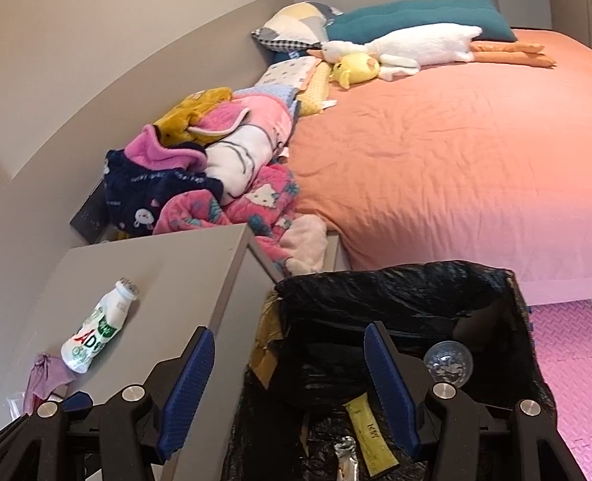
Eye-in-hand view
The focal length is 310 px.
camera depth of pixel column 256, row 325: 15.2 inches.
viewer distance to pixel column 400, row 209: 27.8 inches.
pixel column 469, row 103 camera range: 33.7 inches.
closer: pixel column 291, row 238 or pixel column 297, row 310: Pixel column 297, row 310.
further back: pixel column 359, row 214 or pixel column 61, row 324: Pixel column 359, row 214.
